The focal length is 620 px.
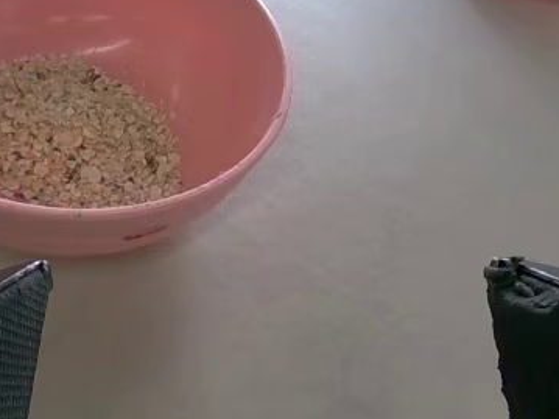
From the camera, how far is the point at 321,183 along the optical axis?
0.25 metres

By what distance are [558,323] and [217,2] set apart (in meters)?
0.18

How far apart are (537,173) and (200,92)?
16.6cm

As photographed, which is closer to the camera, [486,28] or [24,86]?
[24,86]

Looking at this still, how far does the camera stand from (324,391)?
195 mm

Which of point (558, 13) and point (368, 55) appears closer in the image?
point (368, 55)

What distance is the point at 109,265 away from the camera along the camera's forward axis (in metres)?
0.20

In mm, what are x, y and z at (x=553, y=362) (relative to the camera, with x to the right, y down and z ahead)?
(35, 20, 83)

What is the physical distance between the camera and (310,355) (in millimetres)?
201

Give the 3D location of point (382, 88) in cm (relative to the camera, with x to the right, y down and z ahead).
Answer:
(4.8, -5.7, 30.2)

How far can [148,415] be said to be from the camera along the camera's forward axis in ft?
0.56

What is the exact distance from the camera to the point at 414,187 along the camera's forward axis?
0.27 metres

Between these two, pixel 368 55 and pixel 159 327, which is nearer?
pixel 159 327

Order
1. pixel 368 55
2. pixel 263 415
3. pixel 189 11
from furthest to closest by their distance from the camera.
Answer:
pixel 368 55 → pixel 189 11 → pixel 263 415

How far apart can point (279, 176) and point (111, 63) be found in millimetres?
80

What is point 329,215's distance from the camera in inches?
9.51

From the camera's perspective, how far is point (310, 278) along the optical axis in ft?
0.72

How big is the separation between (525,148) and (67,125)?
0.21 metres

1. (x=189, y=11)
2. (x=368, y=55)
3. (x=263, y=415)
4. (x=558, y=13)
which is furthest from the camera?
(x=558, y=13)

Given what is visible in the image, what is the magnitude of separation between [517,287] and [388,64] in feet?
0.78

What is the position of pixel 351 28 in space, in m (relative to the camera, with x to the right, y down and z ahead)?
(0.036, -0.092, 0.326)

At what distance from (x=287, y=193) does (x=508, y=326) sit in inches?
5.95

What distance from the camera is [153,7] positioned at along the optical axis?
23.4cm
